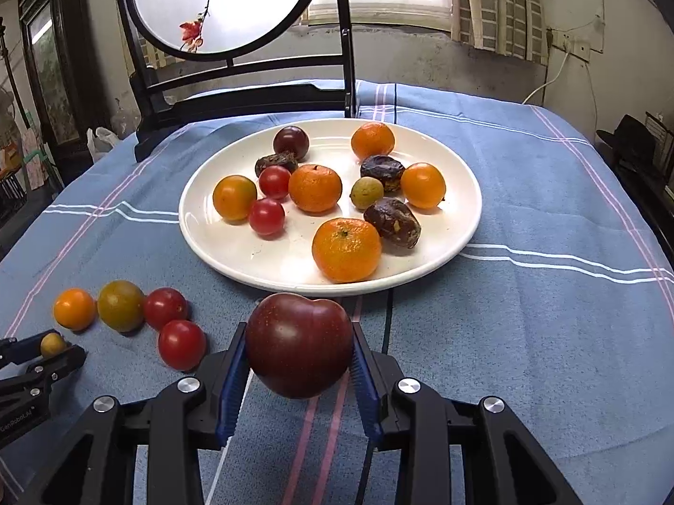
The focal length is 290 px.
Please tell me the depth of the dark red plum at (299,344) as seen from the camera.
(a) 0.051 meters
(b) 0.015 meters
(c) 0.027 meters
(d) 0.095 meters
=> d
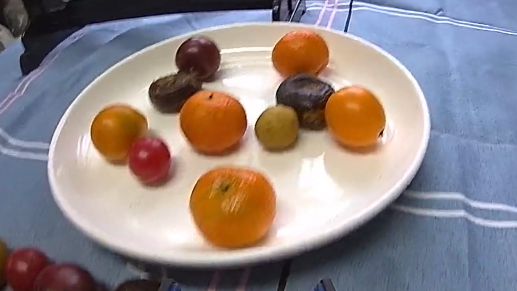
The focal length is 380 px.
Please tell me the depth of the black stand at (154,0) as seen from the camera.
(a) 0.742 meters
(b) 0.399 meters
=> b
